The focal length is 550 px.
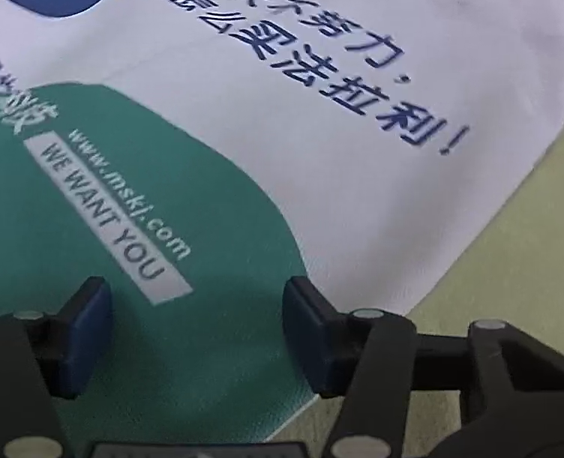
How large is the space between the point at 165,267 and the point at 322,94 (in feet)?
0.37

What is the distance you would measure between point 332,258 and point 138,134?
0.242ft

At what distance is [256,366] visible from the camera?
145mm

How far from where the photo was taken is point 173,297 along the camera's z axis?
15.1cm

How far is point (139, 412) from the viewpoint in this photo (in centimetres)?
12.8

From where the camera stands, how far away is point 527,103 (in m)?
0.23

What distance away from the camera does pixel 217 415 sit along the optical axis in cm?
13.1

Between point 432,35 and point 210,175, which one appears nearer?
point 210,175

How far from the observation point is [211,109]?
0.721ft

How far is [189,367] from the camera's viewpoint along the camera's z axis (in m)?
0.14

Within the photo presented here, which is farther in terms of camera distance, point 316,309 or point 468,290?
point 468,290

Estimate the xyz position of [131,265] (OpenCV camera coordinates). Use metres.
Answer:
(-0.041, 0.010, 0.150)

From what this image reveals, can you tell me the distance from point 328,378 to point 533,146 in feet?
0.56

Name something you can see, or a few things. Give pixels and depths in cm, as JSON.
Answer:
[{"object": "shared shopping bag", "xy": [136, 125], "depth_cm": 17.5}]

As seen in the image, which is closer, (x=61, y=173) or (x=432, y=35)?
(x=61, y=173)

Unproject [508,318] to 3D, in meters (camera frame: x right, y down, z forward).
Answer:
(0.076, 0.031, 0.175)

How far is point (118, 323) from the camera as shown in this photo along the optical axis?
143 mm

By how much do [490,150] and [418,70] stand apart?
0.05 meters
